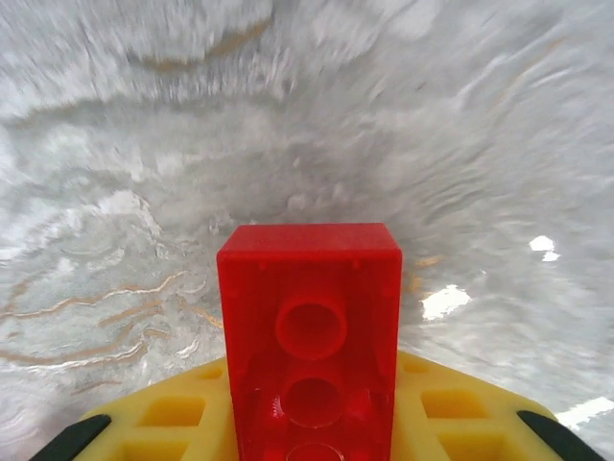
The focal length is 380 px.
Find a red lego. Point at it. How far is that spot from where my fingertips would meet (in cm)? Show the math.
Where the fingertips would meet: pixel (312, 372), depth ~ 9.3 cm
Red lego: pixel (310, 290), depth ~ 6.5 cm
Forward = object depth - fingertip depth = 6.5 - 9.3 = -2.8 cm
Right of the fingertips ~ -0.1 cm
Down from the fingertips ~ -2.5 cm
Straight-line distance = sqrt(forward**2 + right**2 + down**2) = sqrt((-2.8)**2 + (-0.1)**2 + (-2.5)**2) = 3.8 cm
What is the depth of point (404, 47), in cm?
9.3
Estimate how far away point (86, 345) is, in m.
0.119
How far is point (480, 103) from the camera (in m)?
0.094
